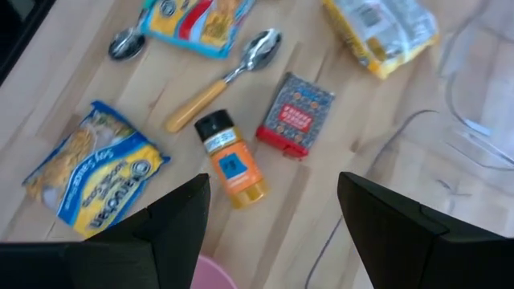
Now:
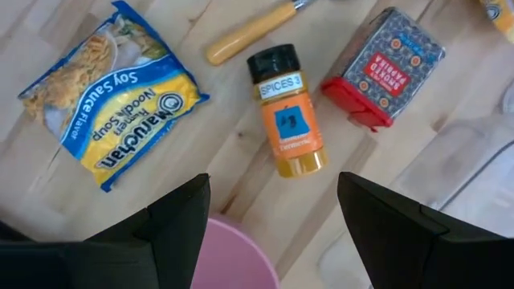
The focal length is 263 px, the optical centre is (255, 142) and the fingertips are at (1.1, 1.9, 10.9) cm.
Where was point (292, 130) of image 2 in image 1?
[234, 171]
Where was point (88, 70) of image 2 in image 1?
[76, 154]
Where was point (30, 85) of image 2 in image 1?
[31, 173]
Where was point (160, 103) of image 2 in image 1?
[132, 169]
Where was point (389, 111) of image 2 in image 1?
[303, 143]
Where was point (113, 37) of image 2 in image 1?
[93, 127]
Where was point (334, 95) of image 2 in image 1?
[265, 140]
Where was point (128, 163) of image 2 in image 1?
[112, 221]
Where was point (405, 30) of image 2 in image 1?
[301, 85]
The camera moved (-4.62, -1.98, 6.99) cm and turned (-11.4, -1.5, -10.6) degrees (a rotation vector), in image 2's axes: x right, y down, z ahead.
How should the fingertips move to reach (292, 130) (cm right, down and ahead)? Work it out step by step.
Same point in image 1: (234, 171)
Lens distortion: small
Corrected for the turn = (234, 171) rotated by (11.4, 1.5, 10.6) degrees = (241, 115)
Parallax in x = 241 - 292 = -51 px
Pixels from centre = 241 - 255 = -14 px
Depth = (focal length * move right - pixels from centre * move ahead) / parallax = (263 * (-4.62) - (-14) * 6.99) / (-51) = (-1215.06 - (-97.86)) / (-51) = -1117.2 / (-51) = 21.9 cm
Right of the camera = (x - centre x) * depth / focal length = (292 - 255) * 21.9 / 263 = 3.1 cm
Down from the camera = (y - centre y) * depth / focal length = (130 - 142) * 21.9 / 263 = -1.0 cm
Offset = (right, down, depth) - fingertips = (3.1, -1.0, 21.9) - (1.1, 1.9, 10.9) = (2.0, -2.9, 11.0) cm
Between the fingers? no
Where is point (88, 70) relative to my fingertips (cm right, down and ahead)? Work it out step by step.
Same point in image 1: (76, 154)
Lens distortion: small
Corrected for the turn = (76, 154) rotated by (11.4, 1.5, 10.6) degrees = (88, 69)
Parallax in y = 69 - 70 = -1 px, too small to triangulate
Estimated depth: about 21.9 cm
Right of the camera: about -14.1 cm
Down from the camera: about -6.1 cm
Offset = (right, down, depth) - fingertips = (-14.1, -6.1, 21.9) - (1.1, 1.9, 10.9) = (-15.2, -8.0, 11.0) cm
Between the fingers? no
